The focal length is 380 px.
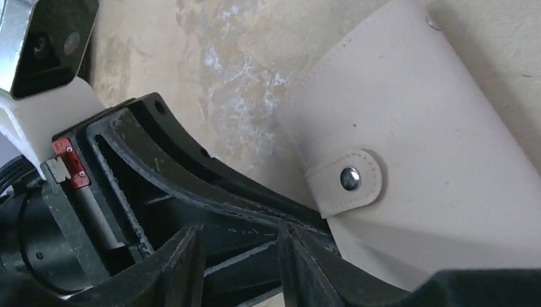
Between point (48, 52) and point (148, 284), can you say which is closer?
point (148, 284)

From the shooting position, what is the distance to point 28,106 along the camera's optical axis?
141 mm

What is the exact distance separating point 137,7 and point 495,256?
1.151 ft

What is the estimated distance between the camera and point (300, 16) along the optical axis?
0.679ft

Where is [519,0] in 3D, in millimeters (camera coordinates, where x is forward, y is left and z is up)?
(135, -87, 54)

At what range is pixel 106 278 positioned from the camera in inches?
5.83

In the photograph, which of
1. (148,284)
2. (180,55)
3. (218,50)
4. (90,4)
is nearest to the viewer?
(148,284)

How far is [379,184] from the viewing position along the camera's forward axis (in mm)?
144

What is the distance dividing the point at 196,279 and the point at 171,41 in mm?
228

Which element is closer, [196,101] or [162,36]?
[196,101]

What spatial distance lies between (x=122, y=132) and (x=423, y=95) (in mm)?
112

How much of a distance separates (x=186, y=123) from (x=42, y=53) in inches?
6.12

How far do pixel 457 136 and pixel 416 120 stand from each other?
1.5 centimetres

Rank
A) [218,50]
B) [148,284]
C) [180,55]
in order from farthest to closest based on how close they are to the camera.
[180,55]
[218,50]
[148,284]

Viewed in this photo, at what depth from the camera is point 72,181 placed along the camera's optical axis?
0.14m

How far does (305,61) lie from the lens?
20.5 cm

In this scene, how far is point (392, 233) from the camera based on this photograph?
0.14 meters

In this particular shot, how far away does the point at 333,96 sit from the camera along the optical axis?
16.1 centimetres

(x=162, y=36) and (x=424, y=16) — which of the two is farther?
(x=162, y=36)

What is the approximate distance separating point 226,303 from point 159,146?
0.248 ft

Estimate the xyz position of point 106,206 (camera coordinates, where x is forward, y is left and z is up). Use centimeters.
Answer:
(14.4, 6.4, -2.1)

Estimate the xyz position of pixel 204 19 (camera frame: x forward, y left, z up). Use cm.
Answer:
(27.2, 4.9, 9.8)

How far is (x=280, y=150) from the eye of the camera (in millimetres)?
220
